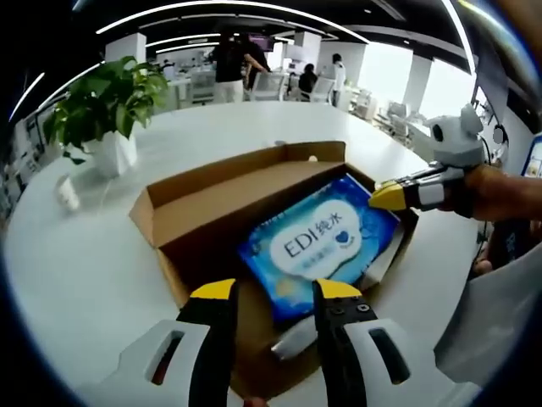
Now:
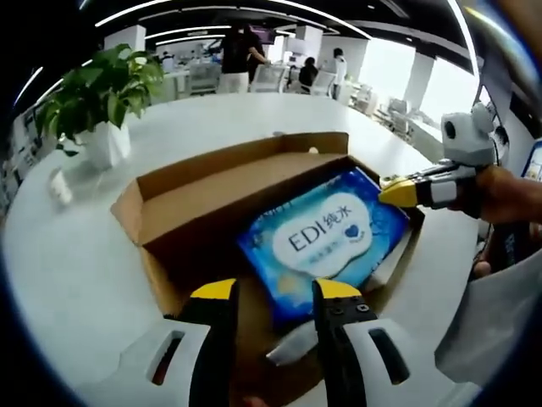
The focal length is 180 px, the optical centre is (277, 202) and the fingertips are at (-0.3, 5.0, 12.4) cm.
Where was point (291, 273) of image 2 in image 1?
[288, 277]
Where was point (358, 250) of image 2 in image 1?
[348, 254]
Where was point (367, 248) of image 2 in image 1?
[357, 252]
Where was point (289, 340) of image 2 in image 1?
[288, 337]
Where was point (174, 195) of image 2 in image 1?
[182, 203]
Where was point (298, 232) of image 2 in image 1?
[292, 240]
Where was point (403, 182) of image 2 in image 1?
[392, 186]
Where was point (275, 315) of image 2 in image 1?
[274, 315]
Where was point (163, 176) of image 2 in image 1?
[172, 185]
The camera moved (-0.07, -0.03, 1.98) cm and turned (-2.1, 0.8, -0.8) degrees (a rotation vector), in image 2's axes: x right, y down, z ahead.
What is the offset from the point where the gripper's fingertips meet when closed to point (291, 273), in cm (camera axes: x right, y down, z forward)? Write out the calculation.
Match in image 1: (288, 277)
Lens distortion: small
With the camera's turn undone = (288, 277) rotated by (2.1, -0.8, 0.8) degrees = (284, 269)
Parallax in x = 284 - 291 = -7 px, too small to triangulate
Depth ≈ 15.1 cm
Right of the camera ≈ 1.3 cm
Down from the camera ≈ 6.3 cm
Offset = (right, down, depth) - fingertips = (1.3, 6.3, 15.1) - (-0.3, 5.0, 12.4) = (1.6, 1.3, 2.7) cm
Between the fingers? no
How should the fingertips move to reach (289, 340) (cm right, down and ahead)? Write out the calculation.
Match in image 1: (288, 337)
Lens distortion: too large to triangulate
Depth ≈ 13.1 cm
Right of the camera ≈ 1.1 cm
Down from the camera ≈ 12.8 cm
Offset = (right, down, depth) - fingertips = (1.1, 12.8, 13.1) - (-0.3, 5.0, 12.4) = (1.4, 7.8, 0.7) cm
Between the fingers? no
